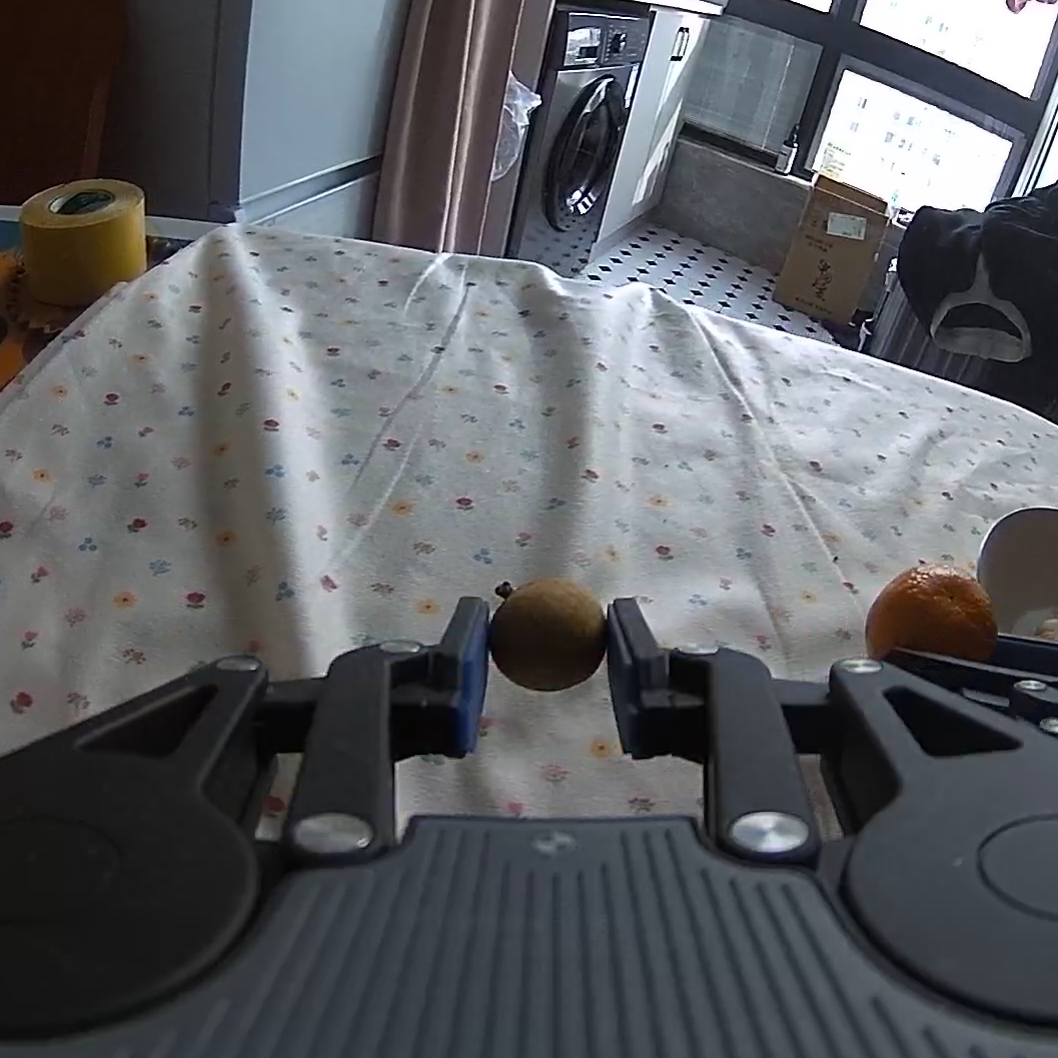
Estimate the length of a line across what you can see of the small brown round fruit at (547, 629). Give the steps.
Physical span ≈ 2.2 cm
Edges: (547, 579), (547, 691)
Span in the image = 691 − 579 = 112 px
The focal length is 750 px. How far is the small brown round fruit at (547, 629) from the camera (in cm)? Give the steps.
Distance = focal length × physical span / span in the image = 750 × 2.2 / 112 = 14.7 cm
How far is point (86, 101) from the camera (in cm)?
70.8
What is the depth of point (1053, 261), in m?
0.983
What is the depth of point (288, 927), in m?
0.046
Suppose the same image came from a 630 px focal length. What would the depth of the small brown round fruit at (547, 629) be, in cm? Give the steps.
Distance = focal length × physical span / span in the image = 630 × 2.2 / 112 = 12.4 cm
